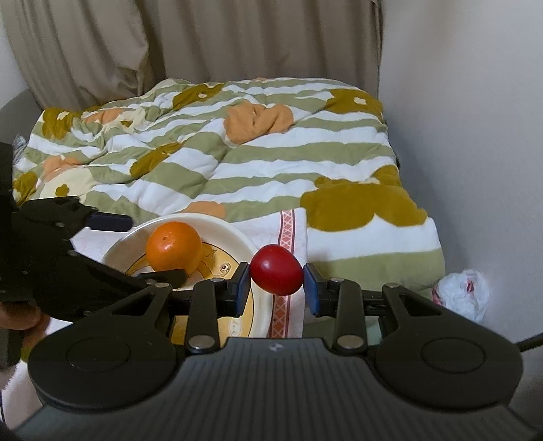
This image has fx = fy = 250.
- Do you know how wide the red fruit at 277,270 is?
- Close to 3.1 cm.
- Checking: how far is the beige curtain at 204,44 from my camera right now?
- Estimated at 105.3 cm.
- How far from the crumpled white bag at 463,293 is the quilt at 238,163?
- 66.6 cm
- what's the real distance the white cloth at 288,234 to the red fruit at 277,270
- About 15.2 cm.
